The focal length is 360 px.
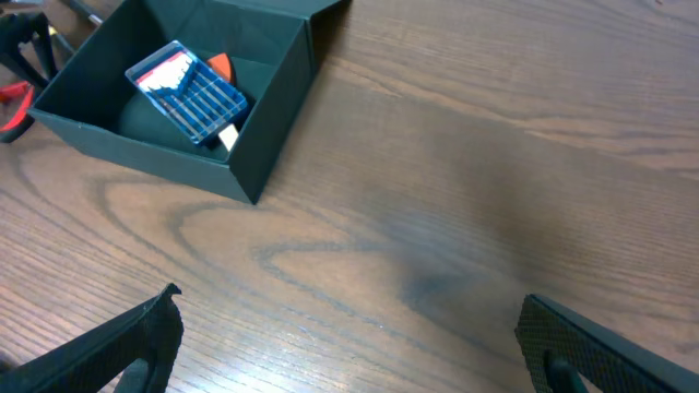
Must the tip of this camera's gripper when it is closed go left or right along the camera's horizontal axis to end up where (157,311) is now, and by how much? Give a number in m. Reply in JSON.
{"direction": "left", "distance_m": 0.046}

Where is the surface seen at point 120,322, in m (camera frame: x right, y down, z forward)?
(-0.049, 0.028, 0.076)

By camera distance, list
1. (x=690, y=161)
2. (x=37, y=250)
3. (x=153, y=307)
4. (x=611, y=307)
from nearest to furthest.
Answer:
(x=153, y=307), (x=611, y=307), (x=37, y=250), (x=690, y=161)

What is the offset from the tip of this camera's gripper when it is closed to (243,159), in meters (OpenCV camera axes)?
(-0.088, -0.065, 0.207)

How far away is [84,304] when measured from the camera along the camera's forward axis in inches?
12.24

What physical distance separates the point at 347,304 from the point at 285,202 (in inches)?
4.55

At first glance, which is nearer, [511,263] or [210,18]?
[511,263]

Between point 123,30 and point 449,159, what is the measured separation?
0.376 meters

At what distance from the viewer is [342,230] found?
339mm

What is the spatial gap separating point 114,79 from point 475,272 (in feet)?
1.389

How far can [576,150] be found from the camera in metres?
0.376

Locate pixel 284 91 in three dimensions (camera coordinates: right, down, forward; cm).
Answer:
(-6.1, -10.3, 35.1)

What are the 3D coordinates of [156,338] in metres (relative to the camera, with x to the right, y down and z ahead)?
(-0.046, 0.035, 0.086)

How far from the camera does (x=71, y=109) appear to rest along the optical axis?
34.3 cm

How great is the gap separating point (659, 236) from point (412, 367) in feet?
0.876

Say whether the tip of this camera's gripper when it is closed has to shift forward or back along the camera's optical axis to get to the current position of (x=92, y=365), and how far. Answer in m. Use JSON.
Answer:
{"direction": "back", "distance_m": 0.029}

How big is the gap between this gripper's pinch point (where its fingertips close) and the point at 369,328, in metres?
0.221

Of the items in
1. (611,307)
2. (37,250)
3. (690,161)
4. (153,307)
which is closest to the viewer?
(153,307)

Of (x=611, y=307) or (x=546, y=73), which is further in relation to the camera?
(x=546, y=73)

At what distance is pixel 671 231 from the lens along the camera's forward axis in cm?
33.5

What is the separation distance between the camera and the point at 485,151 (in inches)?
14.82

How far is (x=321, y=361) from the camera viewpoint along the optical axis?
289 mm

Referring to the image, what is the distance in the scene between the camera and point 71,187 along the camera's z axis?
14.27 inches

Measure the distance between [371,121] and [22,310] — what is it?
0.373m

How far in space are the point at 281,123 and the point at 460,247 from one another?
214 millimetres

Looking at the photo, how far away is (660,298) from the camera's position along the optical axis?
30.8 centimetres

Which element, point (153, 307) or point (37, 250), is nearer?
point (153, 307)
